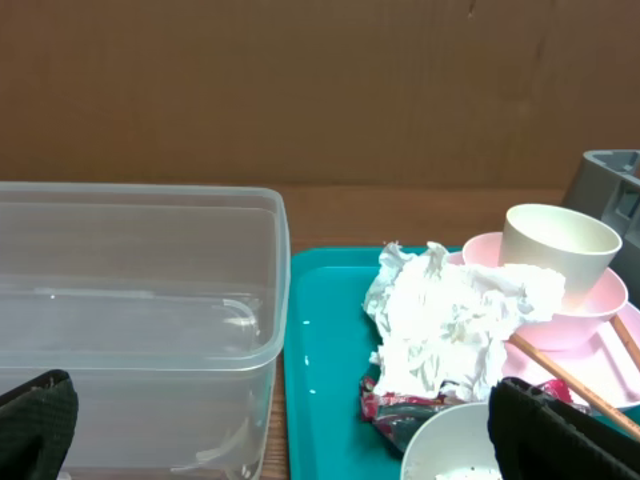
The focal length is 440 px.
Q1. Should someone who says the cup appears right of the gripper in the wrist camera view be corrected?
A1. No

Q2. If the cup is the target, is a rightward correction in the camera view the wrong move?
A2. No

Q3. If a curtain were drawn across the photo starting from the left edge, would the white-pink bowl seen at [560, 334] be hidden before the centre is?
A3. No

